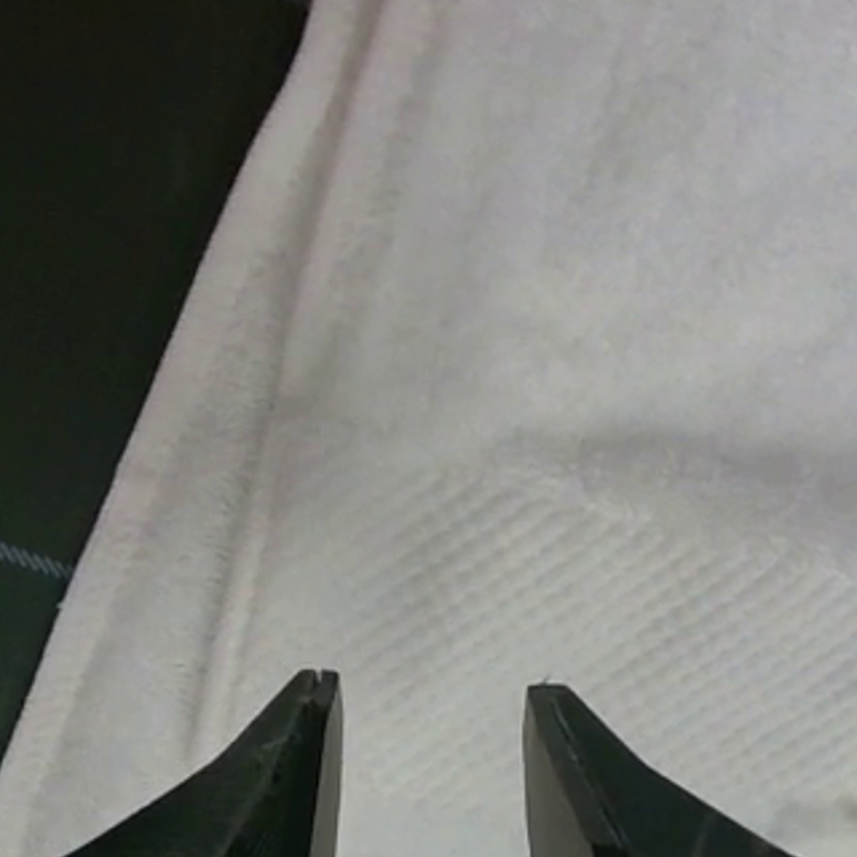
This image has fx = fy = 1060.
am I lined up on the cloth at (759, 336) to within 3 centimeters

No

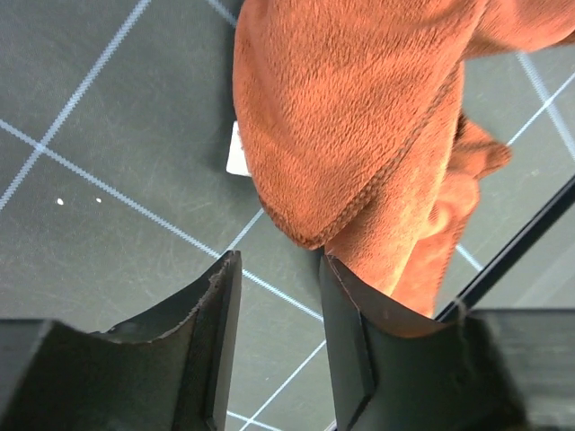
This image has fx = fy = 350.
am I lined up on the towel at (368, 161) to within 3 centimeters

No

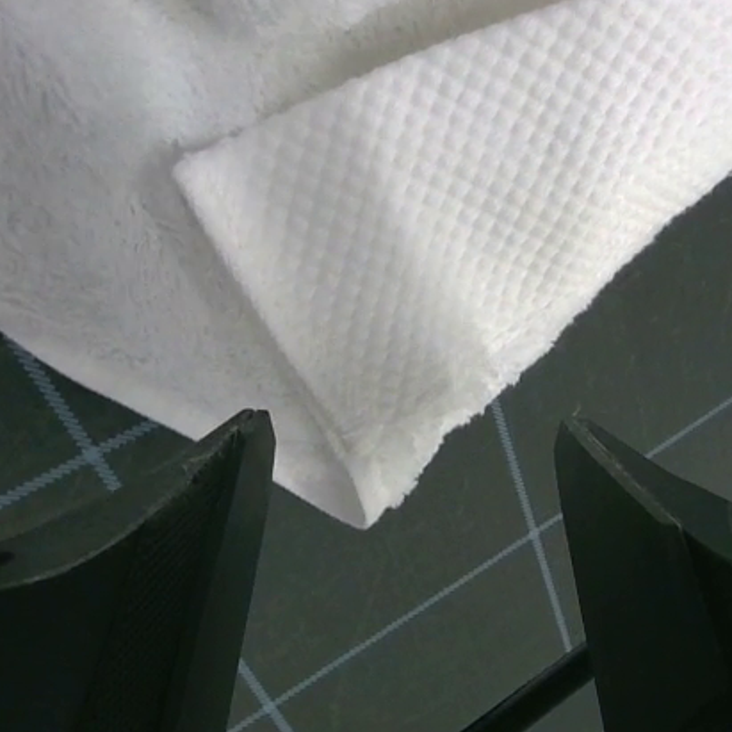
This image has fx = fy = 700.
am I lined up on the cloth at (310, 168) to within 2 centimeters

No

